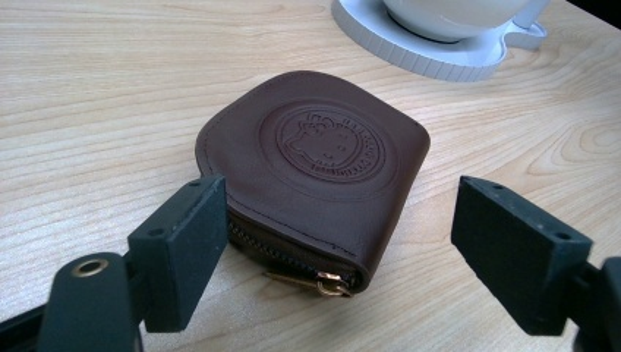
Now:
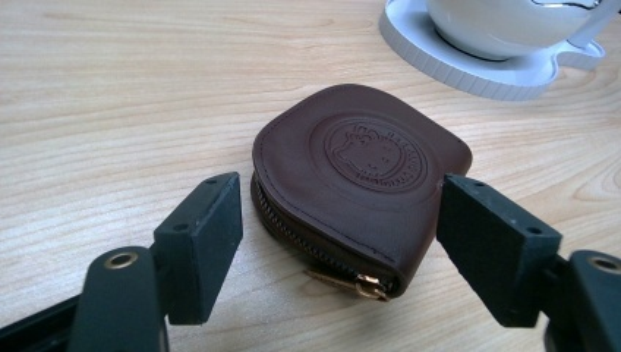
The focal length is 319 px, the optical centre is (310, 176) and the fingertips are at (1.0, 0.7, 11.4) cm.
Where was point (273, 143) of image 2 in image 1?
[218, 138]
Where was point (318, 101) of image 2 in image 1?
[268, 91]
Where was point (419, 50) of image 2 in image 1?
[373, 34]
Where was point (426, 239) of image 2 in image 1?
[388, 228]
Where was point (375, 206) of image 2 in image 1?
[332, 198]
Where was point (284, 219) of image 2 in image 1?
[235, 220]
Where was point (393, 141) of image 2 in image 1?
[349, 128]
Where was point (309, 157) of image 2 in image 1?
[260, 151]
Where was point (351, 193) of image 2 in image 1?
[306, 186]
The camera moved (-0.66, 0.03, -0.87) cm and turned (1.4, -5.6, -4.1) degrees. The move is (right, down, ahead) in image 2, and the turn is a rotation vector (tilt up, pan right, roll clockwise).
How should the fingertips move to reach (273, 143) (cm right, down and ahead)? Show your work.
In image 1: (218, 138)
Lens distortion: small
Corrected for the turn = (218, 138) rotated by (-1.4, 5.6, 4.1) degrees = (254, 141)
Shift in x = 254 - 273 = -19 px
Pixels from centre = 254 - 310 = -56 px
Depth = (focal length * move right - pixels from centre * move ahead) / shift = (319 * (-0.66) - (-56) * (-0.87)) / (-19) = (-210.54 - 48.72) / (-19) = -259.26 / (-19) = 13.6 cm
Right of the camera = (x - centre x) * depth / focal length = (273 - 310) * 13.6 / 319 = -1.6 cm
Down from the camera = (y - centre y) * depth / focal length = (143 - 176) * 13.6 / 319 = -1.4 cm
From the fingertips = (right, down, depth) - fingertips = (-1.6, -1.4, 13.6) - (1.0, 0.7, 11.4) = (-2.6, -2.1, 2.2) cm
Is that point where the fingertips would close? no
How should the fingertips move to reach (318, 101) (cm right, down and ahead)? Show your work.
In image 1: (268, 91)
Lens distortion: small
Corrected for the turn = (268, 91) rotated by (-1.4, 5.6, 4.1) degrees = (305, 98)
Shift in x = 305 - 318 = -13 px
Pixels from centre = 305 - 310 = -5 px
Depth = (focal length * move right - pixels from centre * move ahead) / shift = (319 * (-0.66) - (-5) * (-0.87)) / (-13) = (-210.54 - 4.35) / (-13) = -214.89 / (-13) = 16.5 cm
Right of the camera = (x - centre x) * depth / focal length = (318 - 310) * 16.5 / 319 = 0.4 cm
Down from the camera = (y - centre y) * depth / focal length = (101 - 176) * 16.5 / 319 = -3.9 cm
From the fingertips = (right, down, depth) - fingertips = (0.4, -3.9, 16.5) - (1.0, 0.7, 11.4) = (-0.6, -4.6, 5.1) cm
Is that point where the fingertips would close? no
